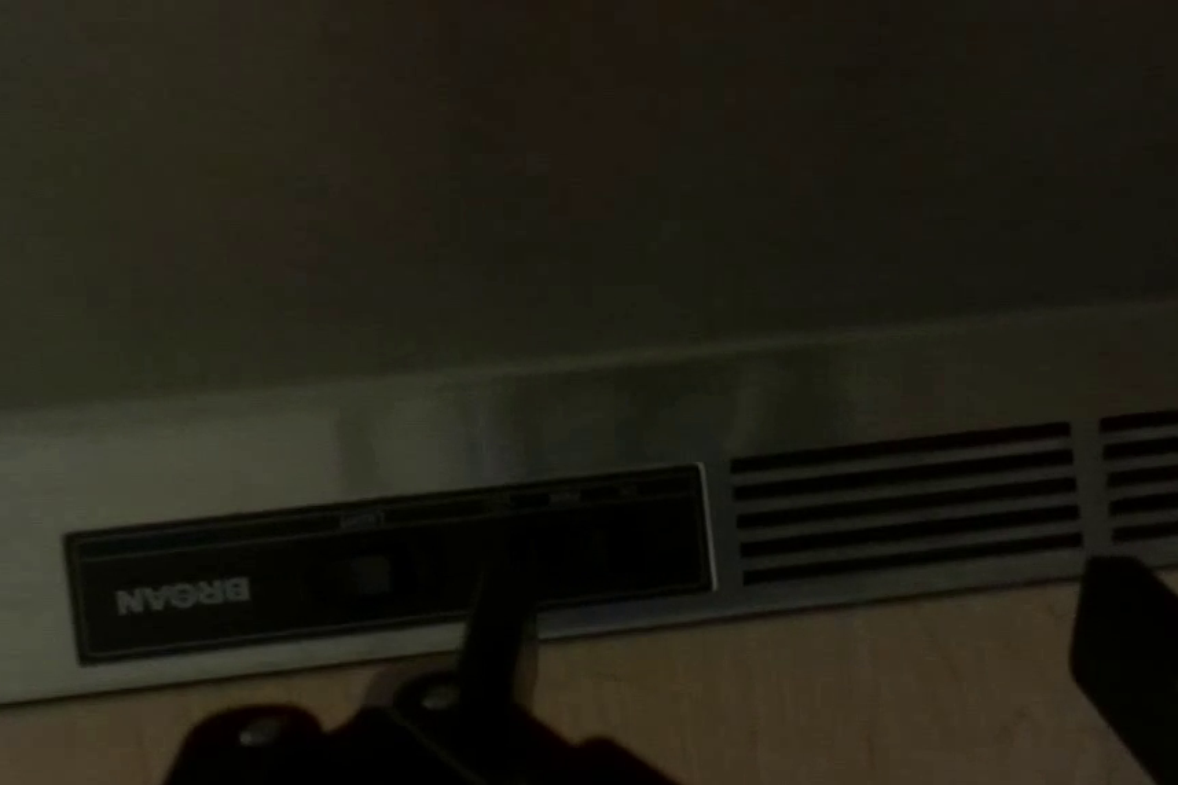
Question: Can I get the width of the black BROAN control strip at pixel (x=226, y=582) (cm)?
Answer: 2.8 cm

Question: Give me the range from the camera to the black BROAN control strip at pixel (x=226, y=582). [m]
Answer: 0.228 m

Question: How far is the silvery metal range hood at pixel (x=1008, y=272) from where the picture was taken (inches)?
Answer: 8.6 in

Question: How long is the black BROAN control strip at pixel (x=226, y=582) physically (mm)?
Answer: 143 mm

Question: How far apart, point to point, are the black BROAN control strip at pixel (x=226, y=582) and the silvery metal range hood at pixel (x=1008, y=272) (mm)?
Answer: 186 mm

